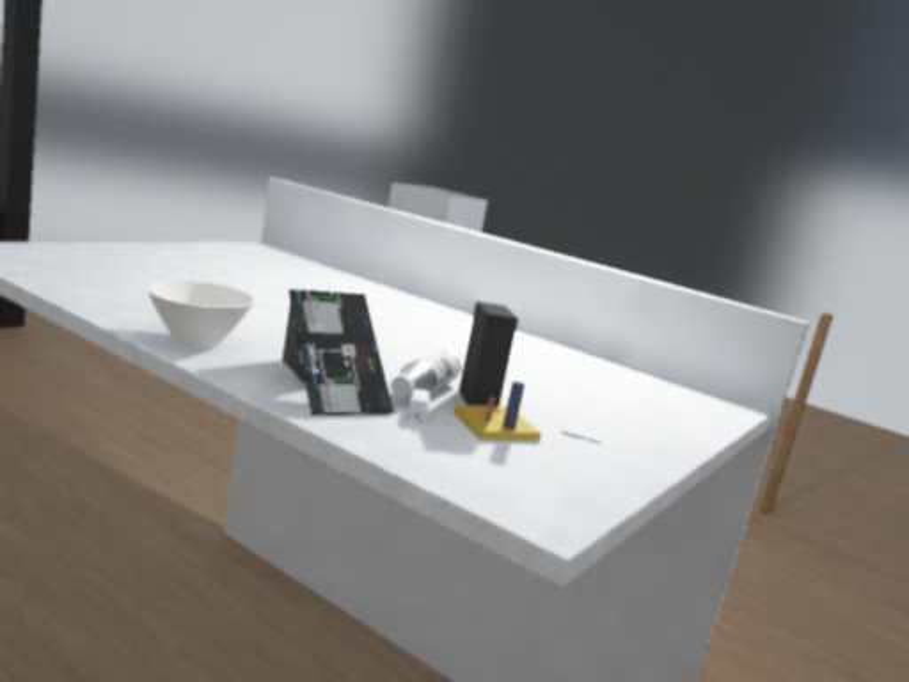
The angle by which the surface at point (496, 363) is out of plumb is 0°.
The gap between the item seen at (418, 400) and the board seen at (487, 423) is 4 cm.
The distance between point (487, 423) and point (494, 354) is 11 cm.
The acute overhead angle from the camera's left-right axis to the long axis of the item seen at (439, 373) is 67°.
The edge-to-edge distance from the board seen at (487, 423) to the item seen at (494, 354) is 1 cm.
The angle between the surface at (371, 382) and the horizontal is 41°.
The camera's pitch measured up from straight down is 76°.
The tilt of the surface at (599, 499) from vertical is 90°.
